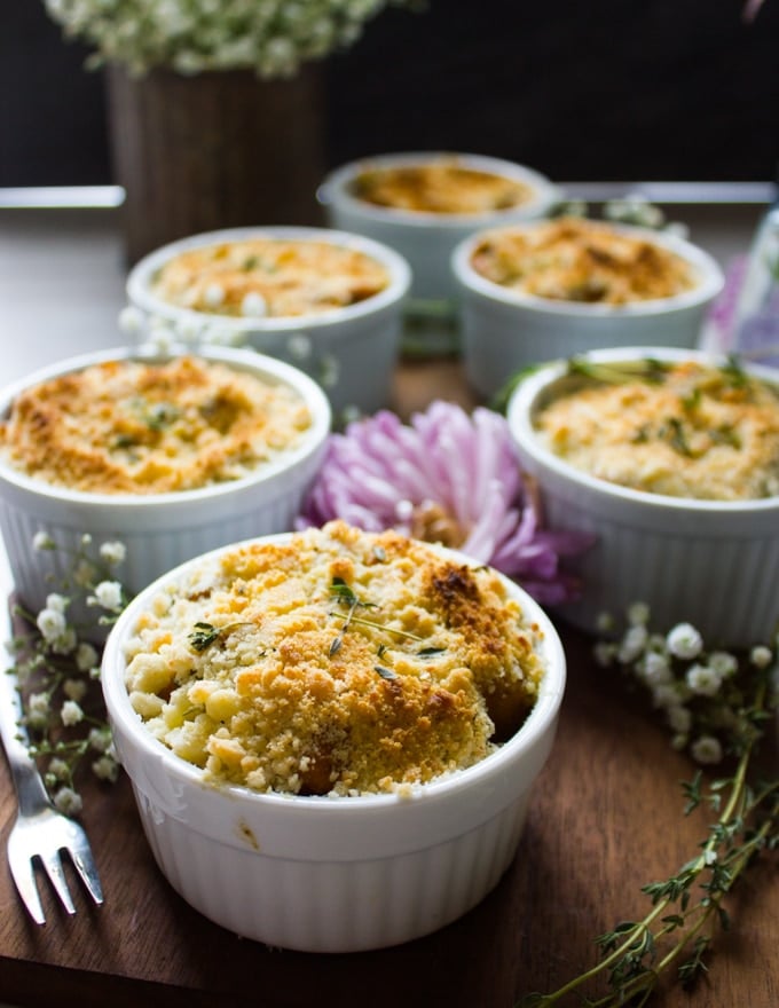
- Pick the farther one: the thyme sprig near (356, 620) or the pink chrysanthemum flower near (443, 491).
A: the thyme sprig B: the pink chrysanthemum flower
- B
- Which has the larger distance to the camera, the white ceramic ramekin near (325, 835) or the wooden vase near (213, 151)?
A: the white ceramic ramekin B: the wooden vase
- B
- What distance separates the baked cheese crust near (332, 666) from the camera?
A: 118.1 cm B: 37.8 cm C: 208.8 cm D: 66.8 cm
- B
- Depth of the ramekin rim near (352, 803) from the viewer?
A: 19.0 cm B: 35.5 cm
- B
